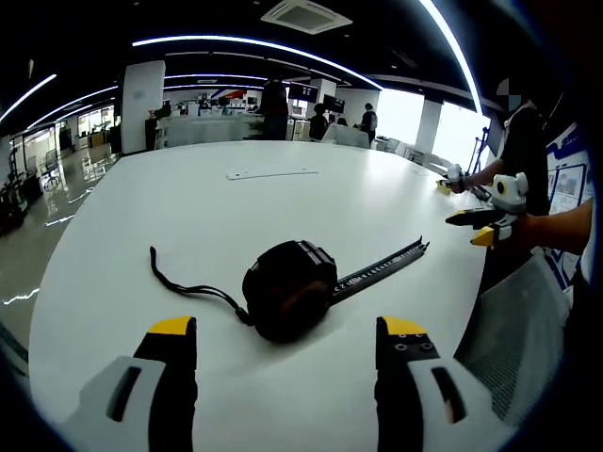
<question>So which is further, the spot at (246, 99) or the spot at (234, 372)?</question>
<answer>spot at (246, 99)</answer>
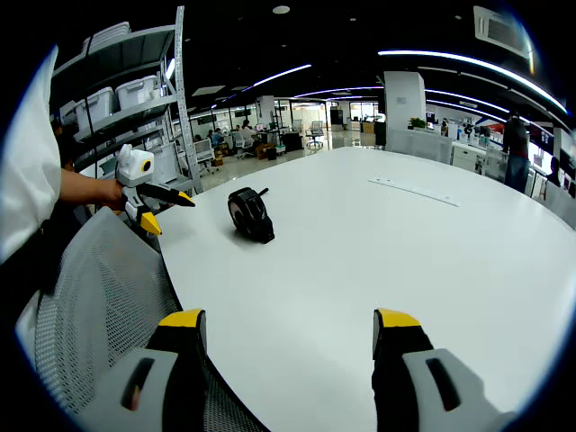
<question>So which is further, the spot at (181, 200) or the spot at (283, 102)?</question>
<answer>spot at (283, 102)</answer>
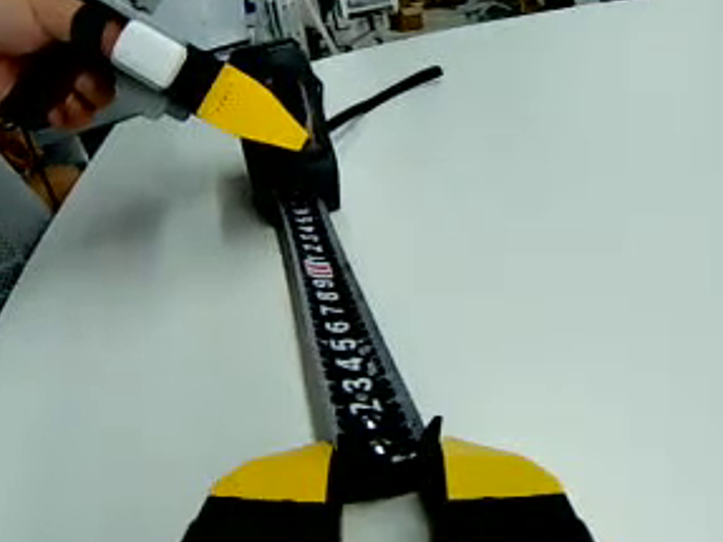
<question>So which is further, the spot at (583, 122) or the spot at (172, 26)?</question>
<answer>spot at (172, 26)</answer>
